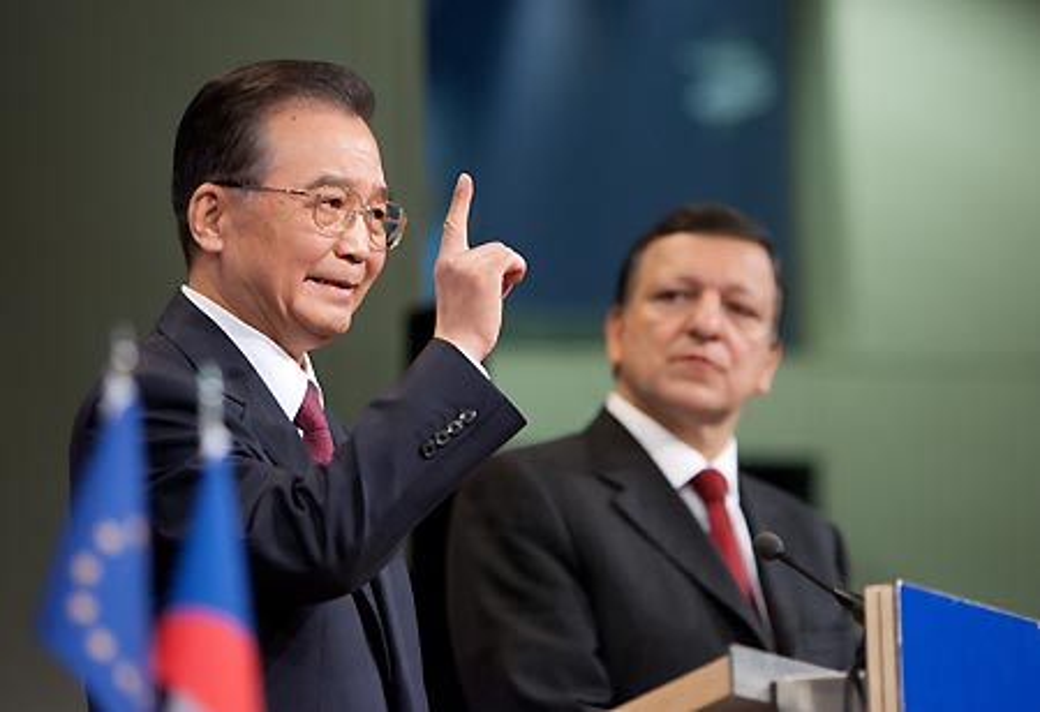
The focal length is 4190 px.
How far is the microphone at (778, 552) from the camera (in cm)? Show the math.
Edge pixels: (754, 538), (863, 611)
Real span across the view ≈ 16.1 cm
Apparent span = √((863 - 754)² + (611 - 538)²) = 131 px
Depth = focal length × real span / apparent span = 4190 × 16.1 / 131 = 515.0 cm
